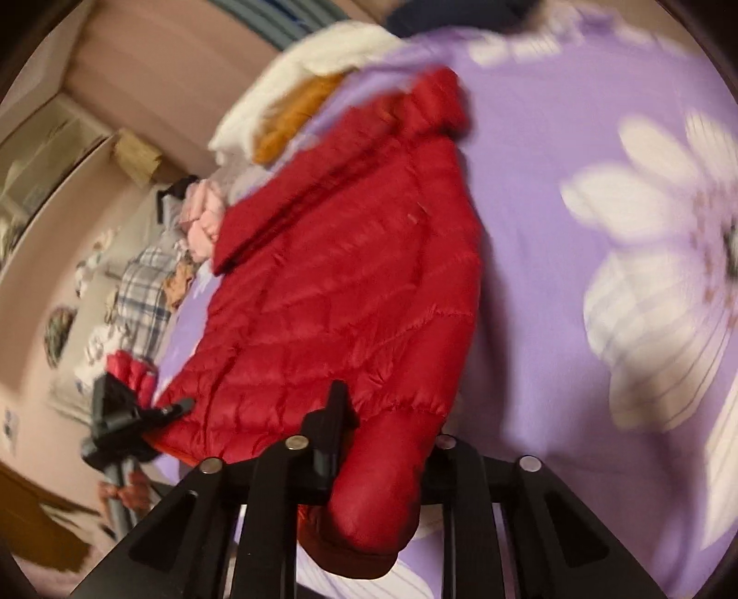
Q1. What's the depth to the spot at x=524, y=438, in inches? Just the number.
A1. 3.7

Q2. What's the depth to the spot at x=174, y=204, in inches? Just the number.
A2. 24.6

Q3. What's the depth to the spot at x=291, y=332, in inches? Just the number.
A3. 7.0

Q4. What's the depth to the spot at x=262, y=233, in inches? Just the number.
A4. 12.0

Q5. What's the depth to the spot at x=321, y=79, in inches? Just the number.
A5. 16.0

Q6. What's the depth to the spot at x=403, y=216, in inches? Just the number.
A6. 6.8

